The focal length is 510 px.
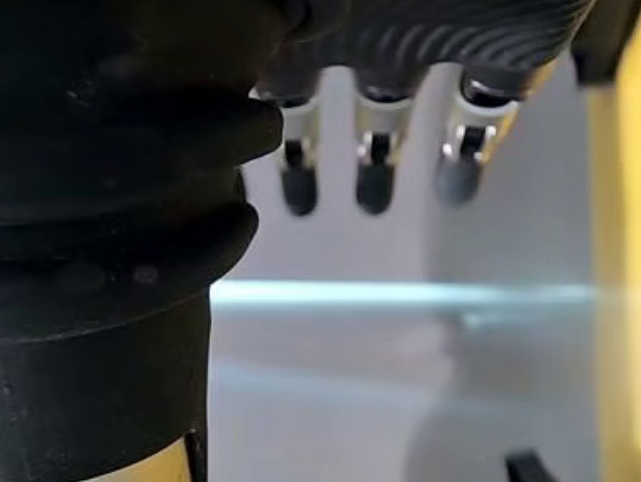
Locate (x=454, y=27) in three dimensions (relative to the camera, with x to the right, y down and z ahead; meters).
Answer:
(0.023, -0.037, 0.093)

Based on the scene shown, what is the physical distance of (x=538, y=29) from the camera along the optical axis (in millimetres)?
94

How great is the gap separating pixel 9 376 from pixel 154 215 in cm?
3.5

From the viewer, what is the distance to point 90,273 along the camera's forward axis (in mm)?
69

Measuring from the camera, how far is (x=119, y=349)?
0.082 meters

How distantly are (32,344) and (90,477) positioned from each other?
0.029 metres

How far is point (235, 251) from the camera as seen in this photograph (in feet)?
0.270

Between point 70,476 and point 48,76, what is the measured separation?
0.068 metres

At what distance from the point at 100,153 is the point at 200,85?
15 mm

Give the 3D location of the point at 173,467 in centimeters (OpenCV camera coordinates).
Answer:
(-2.8, 4.3, 9.4)

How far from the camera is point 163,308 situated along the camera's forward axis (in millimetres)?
78

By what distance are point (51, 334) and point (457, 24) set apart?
0.083m

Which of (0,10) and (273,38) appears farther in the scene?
(273,38)

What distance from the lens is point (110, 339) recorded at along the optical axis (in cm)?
8.0

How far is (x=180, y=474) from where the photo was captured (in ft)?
0.314

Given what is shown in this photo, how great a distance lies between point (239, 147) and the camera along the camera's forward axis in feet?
0.231

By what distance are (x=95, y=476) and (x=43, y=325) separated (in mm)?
36

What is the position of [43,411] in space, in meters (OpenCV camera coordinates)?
(-0.045, 0.028, 0.081)

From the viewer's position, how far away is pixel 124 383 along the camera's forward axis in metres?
0.084
